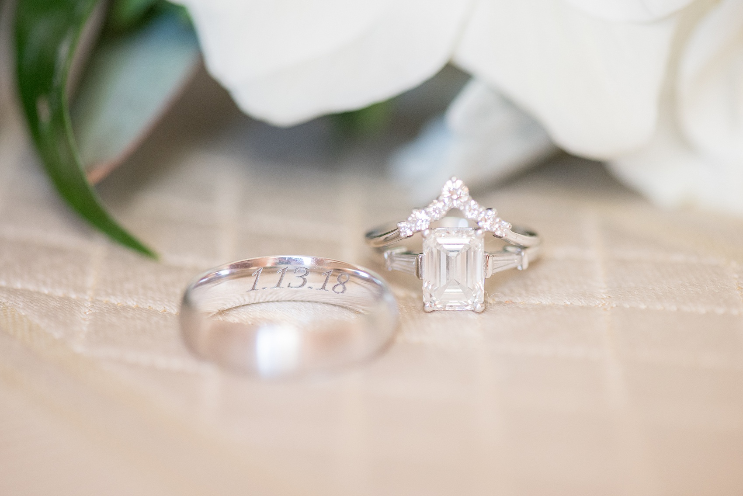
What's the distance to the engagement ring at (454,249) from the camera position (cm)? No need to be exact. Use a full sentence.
Looking through the camera, the engagement ring at (454,249) is about 13 centimeters away.
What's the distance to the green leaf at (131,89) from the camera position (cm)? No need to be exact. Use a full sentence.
Looking through the camera, the green leaf at (131,89) is about 14 centimeters away.
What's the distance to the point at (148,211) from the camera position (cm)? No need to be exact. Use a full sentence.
Looking through the camera, the point at (148,211) is about 15 centimeters away.
